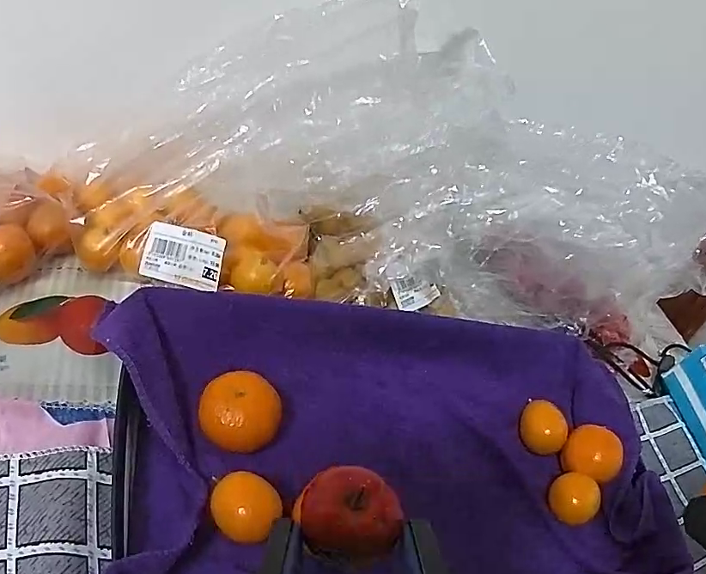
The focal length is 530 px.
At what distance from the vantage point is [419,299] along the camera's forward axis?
1.201ft

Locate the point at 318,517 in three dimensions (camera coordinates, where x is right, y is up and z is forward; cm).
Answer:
(-0.8, -5.1, 11.0)

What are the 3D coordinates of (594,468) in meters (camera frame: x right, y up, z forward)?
(0.153, -0.107, 0.291)

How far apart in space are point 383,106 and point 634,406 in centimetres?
31.2

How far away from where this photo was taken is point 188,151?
1.038ft

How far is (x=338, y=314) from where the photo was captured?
32.1 centimetres

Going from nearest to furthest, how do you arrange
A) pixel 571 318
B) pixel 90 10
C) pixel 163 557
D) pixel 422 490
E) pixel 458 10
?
1. pixel 163 557
2. pixel 422 490
3. pixel 90 10
4. pixel 458 10
5. pixel 571 318

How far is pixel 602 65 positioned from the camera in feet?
1.37

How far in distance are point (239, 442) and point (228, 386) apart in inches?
1.09

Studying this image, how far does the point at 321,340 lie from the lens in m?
0.32

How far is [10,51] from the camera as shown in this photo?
29.2 cm

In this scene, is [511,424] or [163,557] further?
[511,424]

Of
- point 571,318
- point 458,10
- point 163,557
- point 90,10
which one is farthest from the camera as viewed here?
point 571,318

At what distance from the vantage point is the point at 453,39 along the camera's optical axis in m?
0.38

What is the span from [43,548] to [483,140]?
0.35m

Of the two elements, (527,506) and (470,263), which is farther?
(470,263)

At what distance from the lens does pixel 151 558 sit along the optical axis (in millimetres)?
170

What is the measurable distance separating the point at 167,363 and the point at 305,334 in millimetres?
85

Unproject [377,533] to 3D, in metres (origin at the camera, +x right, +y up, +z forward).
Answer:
(0.006, -0.055, 0.110)

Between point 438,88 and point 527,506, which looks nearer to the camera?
point 527,506

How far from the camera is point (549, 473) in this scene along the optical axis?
31.1 centimetres

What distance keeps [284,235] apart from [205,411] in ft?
0.48

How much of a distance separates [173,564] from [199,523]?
0.04 meters
